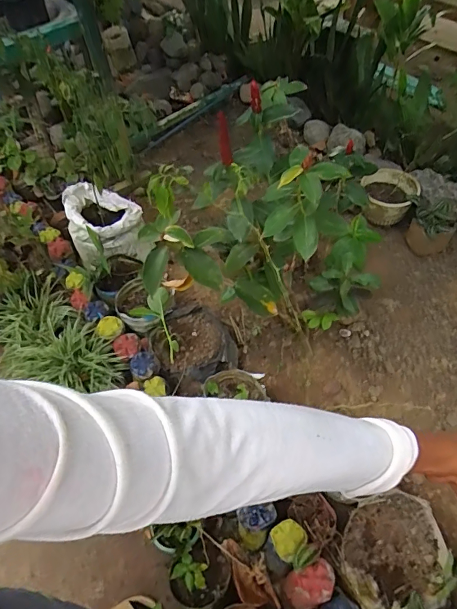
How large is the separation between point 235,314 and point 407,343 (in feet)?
2.13

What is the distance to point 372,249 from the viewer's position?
1.82 m

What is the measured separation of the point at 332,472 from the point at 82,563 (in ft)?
3.82

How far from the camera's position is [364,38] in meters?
1.84

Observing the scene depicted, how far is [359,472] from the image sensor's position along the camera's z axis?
12.67 inches

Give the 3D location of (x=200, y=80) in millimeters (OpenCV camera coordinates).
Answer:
(-164, -1318, 2433)

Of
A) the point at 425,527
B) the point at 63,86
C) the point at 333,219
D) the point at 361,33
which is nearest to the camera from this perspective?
the point at 333,219

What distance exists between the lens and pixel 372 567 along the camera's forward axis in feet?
3.38

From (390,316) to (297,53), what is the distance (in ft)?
4.61

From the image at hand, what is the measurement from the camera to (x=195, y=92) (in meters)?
2.47

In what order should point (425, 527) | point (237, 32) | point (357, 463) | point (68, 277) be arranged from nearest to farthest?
1. point (357, 463)
2. point (425, 527)
3. point (68, 277)
4. point (237, 32)

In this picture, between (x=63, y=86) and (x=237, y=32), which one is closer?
(x=63, y=86)

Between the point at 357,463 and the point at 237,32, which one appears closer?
the point at 357,463

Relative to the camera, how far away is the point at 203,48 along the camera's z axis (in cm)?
242.9

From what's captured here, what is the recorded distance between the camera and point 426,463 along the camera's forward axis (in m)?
0.36

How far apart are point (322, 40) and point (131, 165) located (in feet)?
3.88

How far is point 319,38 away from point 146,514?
226.1cm

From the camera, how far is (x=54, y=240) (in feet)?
5.46

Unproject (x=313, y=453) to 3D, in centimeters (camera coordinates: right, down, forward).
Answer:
(5.9, 10.3, 28.5)

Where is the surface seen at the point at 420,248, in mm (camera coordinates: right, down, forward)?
(797, -233, 1721)

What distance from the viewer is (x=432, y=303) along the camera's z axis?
157.9 cm

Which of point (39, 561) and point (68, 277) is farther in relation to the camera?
point (68, 277)

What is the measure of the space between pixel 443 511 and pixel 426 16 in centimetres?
178.6
